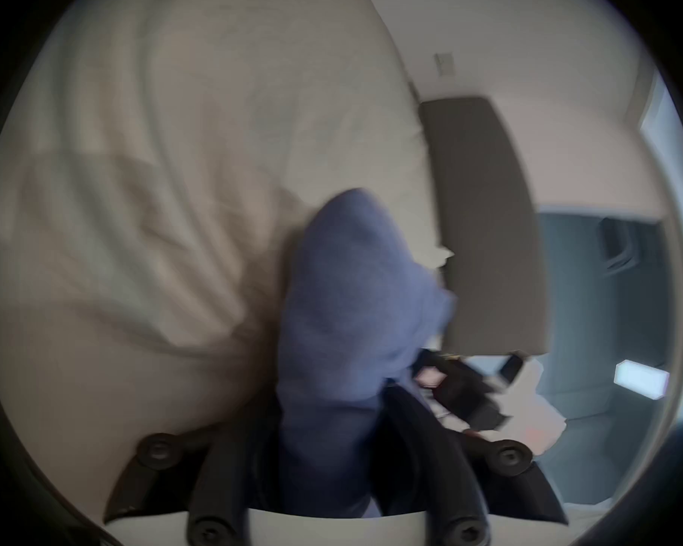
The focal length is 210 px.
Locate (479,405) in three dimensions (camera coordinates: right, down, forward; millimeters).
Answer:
(123, 118, 140)

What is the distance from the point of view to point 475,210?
2.598ft

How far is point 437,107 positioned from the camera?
38.02 inches

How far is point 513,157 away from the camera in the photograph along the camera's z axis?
0.720 meters

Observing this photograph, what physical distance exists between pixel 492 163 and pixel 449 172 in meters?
0.233

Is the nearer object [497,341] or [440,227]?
[497,341]

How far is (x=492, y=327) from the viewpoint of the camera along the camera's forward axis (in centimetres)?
68.3

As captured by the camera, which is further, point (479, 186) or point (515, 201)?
point (479, 186)

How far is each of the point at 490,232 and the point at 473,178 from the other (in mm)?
282

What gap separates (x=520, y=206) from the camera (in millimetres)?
688

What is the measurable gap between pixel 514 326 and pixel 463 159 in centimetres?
79.8

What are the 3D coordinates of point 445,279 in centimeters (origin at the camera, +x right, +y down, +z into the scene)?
(42.7, 2.6, 81.4)

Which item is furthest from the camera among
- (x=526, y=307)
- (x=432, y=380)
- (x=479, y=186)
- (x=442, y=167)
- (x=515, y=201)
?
(x=442, y=167)

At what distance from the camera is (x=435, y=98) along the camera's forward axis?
98.3 cm

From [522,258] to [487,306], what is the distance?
255mm

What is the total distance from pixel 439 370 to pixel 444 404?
0.117 feet

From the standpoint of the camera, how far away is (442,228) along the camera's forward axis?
33.80 inches

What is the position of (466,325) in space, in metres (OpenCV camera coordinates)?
(0.495, 0.207, 0.736)

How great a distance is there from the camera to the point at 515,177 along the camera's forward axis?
70.9cm

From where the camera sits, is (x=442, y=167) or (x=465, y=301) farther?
(x=442, y=167)

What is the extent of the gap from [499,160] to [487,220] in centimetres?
35.4

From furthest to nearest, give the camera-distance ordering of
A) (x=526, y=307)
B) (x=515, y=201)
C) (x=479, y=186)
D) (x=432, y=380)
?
(x=479, y=186) → (x=515, y=201) → (x=526, y=307) → (x=432, y=380)

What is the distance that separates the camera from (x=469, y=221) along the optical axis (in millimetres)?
799
